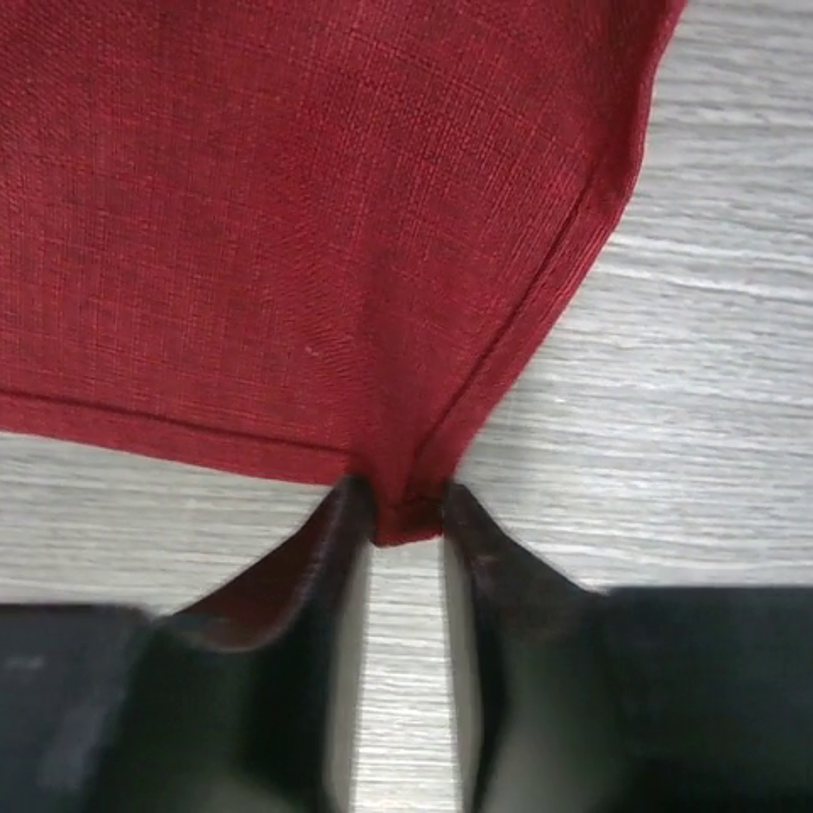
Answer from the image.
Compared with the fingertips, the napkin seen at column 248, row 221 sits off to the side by 2.9cm to the left.
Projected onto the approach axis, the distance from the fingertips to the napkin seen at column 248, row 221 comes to 2.7cm.
